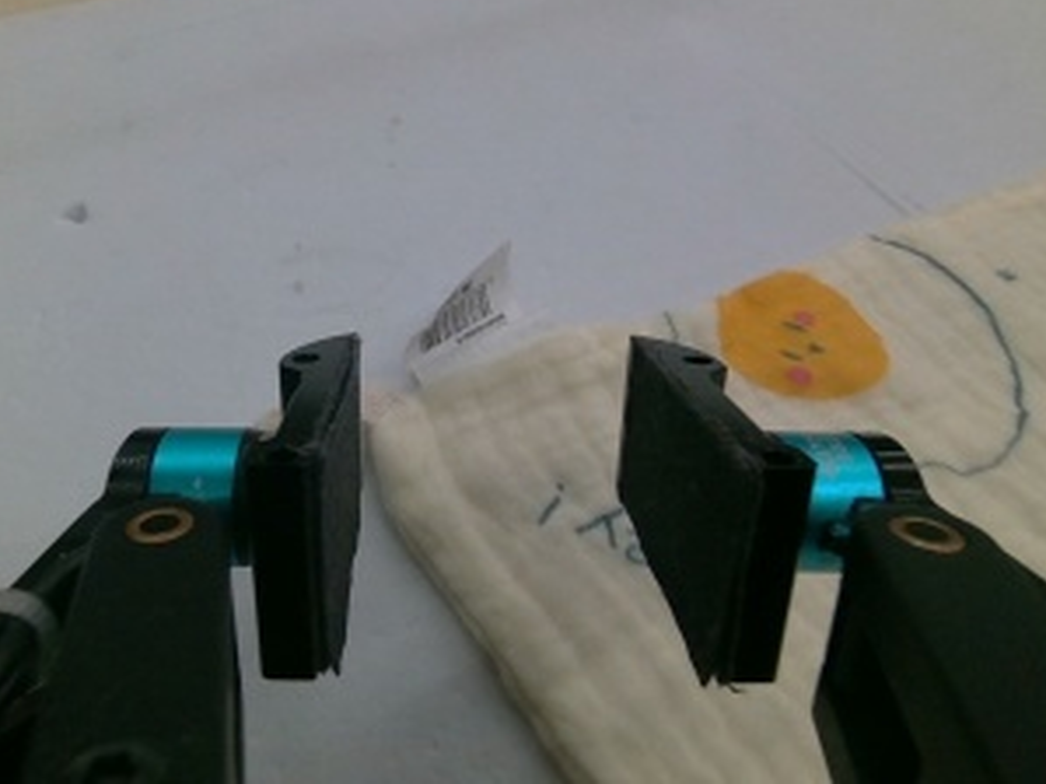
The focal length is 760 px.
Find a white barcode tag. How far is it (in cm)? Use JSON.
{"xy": [477, 309], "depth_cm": 16.9}
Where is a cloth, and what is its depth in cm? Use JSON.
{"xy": [963, 337], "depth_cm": 17.0}
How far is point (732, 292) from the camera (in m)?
0.175
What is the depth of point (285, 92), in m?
0.211
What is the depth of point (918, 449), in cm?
15.3
